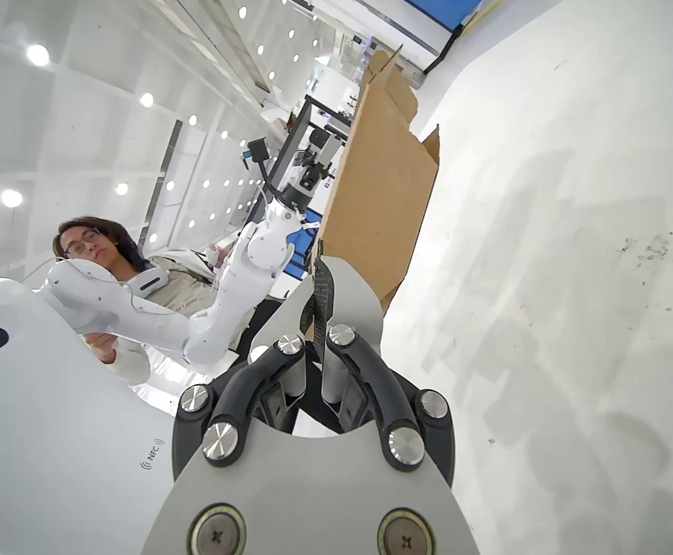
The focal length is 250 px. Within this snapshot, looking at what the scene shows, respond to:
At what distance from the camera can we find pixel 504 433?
0.145 m

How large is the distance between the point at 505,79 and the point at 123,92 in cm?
414.5

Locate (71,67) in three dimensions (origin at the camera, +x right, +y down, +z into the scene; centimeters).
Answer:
(-246.8, -206.8, 233.0)

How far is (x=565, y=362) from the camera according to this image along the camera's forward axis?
0.132 m

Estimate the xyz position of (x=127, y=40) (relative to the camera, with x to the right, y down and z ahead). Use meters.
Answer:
(-2.162, -2.651, 2.683)

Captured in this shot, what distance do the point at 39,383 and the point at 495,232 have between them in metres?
0.514

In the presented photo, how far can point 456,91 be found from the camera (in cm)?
53.8

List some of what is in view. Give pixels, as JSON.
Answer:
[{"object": "cardboard sheet", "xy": [376, 194]}]

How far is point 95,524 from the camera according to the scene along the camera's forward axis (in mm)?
228

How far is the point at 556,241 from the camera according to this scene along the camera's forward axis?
0.170 metres

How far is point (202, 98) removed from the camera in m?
4.109

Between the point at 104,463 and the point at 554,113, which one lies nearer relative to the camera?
the point at 554,113

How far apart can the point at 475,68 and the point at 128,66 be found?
13.278 feet

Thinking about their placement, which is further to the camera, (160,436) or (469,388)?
(160,436)

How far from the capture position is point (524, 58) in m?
0.315

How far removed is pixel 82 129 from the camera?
8.970 feet

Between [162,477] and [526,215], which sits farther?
[162,477]

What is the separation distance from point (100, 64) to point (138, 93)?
583mm
